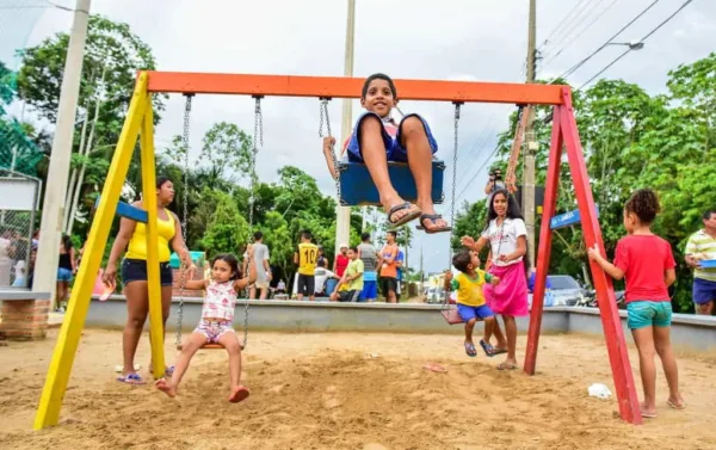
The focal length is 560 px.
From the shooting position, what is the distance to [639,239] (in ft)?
12.1

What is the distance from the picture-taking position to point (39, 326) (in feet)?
22.7

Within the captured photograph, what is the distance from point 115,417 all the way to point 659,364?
486 centimetres

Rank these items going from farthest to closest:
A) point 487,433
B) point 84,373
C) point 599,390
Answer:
point 84,373 → point 599,390 → point 487,433

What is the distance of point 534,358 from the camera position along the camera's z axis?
4.74 meters

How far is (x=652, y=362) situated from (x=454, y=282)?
185 centimetres

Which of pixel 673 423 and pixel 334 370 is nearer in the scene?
pixel 673 423

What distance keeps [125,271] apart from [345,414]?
81.9 inches

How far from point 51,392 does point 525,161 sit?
12295 mm

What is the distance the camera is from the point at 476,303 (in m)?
5.11

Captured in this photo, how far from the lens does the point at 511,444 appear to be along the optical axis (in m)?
2.79

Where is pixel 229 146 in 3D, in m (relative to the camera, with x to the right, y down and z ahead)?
(-3.02, -1.85, 13.14)

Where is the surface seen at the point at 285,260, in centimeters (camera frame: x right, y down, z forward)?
(-343, 170, 2653)

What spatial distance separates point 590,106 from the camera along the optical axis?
21.3m

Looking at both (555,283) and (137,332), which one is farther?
(555,283)

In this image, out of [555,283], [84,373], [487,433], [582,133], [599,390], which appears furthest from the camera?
[582,133]

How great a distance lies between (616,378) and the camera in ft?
11.4

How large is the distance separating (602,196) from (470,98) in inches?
753

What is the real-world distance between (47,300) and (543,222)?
6.08m

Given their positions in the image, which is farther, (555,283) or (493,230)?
(555,283)

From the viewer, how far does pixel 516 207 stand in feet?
16.9

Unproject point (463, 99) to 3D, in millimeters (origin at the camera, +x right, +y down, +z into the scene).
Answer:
(795, -943, 4207)

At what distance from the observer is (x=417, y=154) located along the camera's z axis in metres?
3.79
